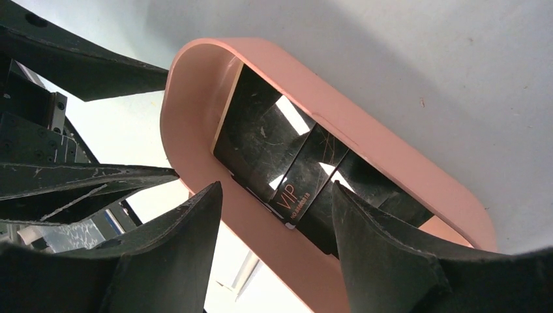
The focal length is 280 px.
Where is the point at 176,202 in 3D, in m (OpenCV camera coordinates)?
(-0.105, 0.047, 0.286)

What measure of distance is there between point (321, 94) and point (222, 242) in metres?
0.163

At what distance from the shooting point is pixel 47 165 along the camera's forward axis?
14.1 centimetres

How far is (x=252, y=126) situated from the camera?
0.170 m

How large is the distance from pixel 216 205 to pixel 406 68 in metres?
0.109

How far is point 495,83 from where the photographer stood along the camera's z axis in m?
0.114

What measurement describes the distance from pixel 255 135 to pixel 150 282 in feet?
0.375

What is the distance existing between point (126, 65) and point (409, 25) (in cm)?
16.1

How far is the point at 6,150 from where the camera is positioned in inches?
6.01

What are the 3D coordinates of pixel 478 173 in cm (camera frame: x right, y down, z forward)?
(9.2, 0.8, 12.9)

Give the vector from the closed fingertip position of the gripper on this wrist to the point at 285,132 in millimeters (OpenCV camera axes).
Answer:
(5, -30, 9)

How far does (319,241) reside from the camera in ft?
0.606

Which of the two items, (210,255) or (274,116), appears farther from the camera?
(274,116)

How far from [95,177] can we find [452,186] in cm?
17.7

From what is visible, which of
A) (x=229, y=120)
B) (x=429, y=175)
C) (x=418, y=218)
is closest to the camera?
(x=429, y=175)

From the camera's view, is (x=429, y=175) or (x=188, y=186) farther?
(x=188, y=186)

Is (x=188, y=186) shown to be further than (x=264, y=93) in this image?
Yes

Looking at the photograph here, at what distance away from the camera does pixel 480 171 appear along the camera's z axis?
12.8 cm

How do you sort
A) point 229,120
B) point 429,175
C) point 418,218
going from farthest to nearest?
point 229,120 > point 418,218 > point 429,175

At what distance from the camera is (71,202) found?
6.46 inches

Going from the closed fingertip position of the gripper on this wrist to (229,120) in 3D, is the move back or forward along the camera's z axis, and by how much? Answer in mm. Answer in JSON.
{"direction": "forward", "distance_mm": 29}

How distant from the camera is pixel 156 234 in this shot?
0.266 ft

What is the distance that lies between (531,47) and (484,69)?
0.015 m

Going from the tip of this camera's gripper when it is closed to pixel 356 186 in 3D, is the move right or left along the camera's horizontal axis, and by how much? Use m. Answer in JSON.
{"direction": "right", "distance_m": 0.043}

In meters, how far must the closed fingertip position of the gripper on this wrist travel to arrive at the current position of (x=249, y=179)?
0.043

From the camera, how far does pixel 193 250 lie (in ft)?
0.324

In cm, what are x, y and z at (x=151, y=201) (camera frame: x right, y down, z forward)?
(-14.4, 5.1, 31.6)
